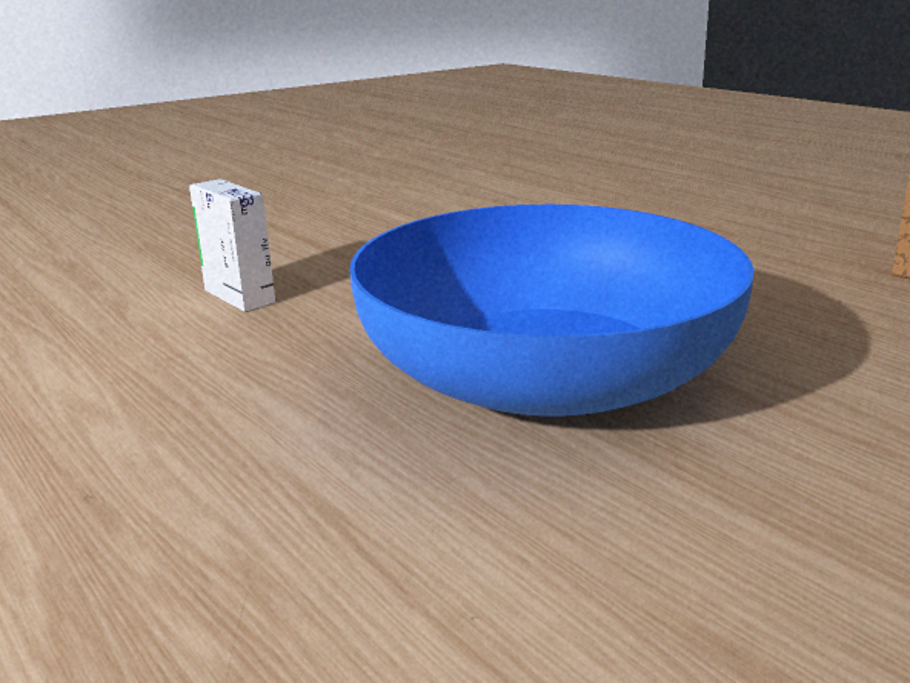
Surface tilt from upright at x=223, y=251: 0 degrees
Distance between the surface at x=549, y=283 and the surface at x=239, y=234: 0.131m
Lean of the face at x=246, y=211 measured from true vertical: 0 degrees
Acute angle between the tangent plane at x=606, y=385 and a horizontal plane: 69 degrees
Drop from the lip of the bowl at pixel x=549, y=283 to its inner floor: 0.038m
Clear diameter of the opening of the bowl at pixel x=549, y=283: 0.134m
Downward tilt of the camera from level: 24 degrees
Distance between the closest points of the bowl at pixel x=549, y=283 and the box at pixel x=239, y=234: 0.066m
